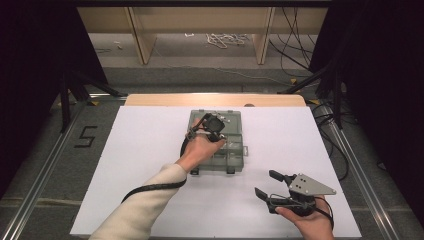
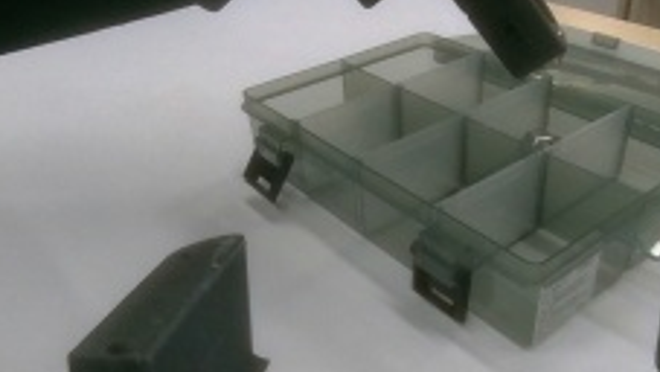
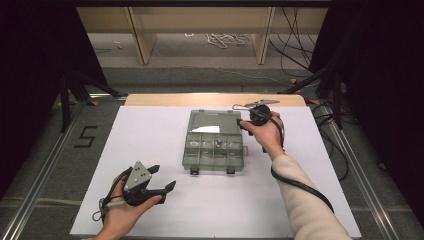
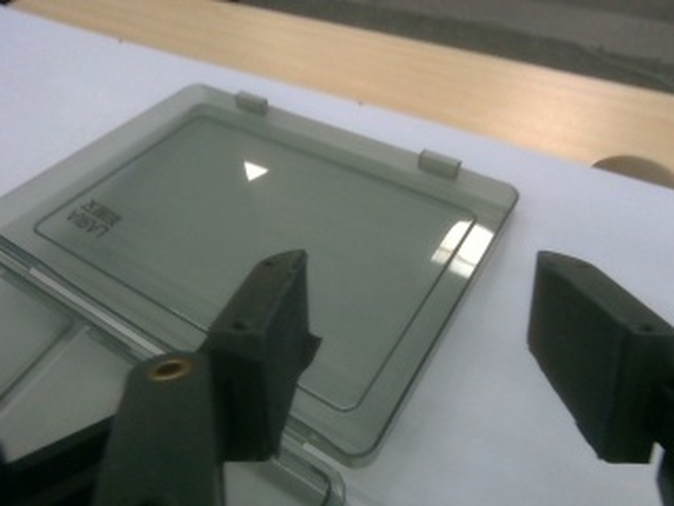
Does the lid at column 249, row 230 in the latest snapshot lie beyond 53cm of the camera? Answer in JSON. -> {"answer": false}
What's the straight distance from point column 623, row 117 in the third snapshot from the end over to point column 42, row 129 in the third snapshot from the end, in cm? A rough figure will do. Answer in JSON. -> {"answer_cm": 33}
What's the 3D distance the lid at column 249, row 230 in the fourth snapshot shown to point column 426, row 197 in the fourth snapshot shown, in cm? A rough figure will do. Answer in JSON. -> {"answer_cm": 8}
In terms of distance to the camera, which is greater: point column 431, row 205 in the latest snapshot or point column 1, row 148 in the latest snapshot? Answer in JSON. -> {"answer": "point column 1, row 148 in the latest snapshot"}
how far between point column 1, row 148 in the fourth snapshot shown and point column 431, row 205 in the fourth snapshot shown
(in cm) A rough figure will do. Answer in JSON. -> {"answer_cm": 25}
